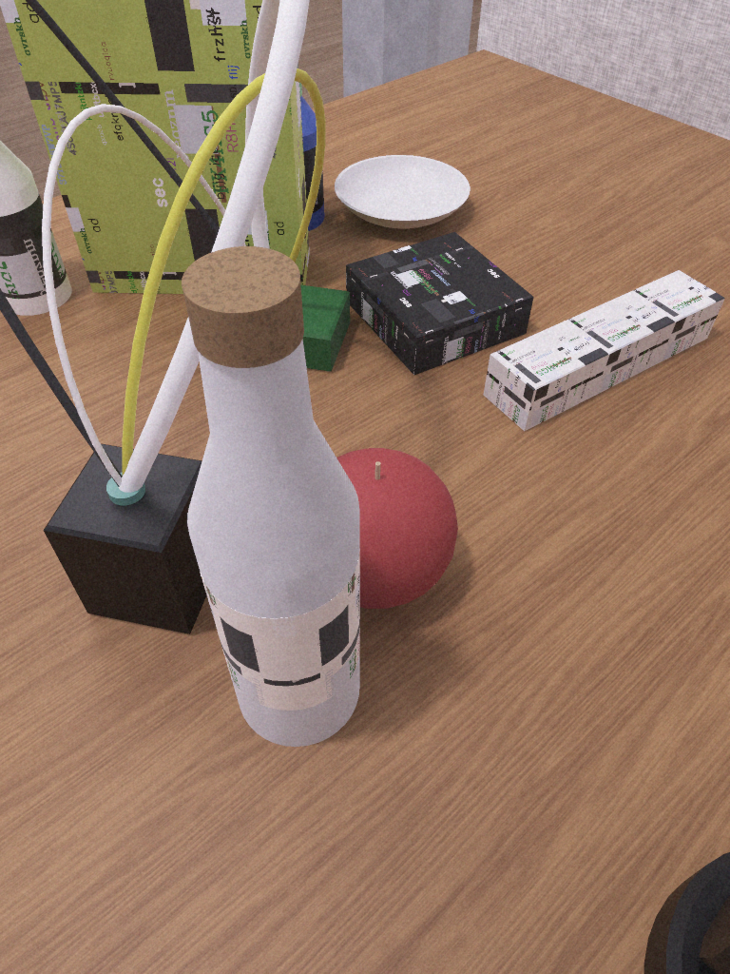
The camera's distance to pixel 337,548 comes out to 0.242 meters.
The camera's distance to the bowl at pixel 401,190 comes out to 0.681 meters.
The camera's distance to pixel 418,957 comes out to 0.285 meters.
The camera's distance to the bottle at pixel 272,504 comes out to 0.222 meters.
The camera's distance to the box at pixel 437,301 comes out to 0.514 meters.
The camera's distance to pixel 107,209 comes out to 0.524 meters.
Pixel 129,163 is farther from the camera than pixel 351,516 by 0.251 meters.
